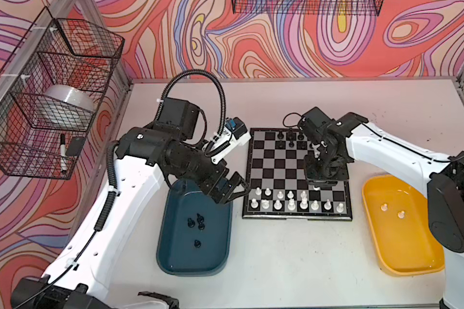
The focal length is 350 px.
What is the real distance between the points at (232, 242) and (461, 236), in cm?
56.0
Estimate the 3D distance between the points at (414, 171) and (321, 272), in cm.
42.6
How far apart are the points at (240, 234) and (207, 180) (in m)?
0.302
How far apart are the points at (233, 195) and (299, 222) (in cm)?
29.0
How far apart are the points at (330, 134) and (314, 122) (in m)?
0.075
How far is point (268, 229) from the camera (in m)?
0.907
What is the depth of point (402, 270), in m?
0.775
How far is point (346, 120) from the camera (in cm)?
69.1
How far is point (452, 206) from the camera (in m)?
0.501
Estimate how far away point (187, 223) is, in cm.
89.6
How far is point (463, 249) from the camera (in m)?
0.518
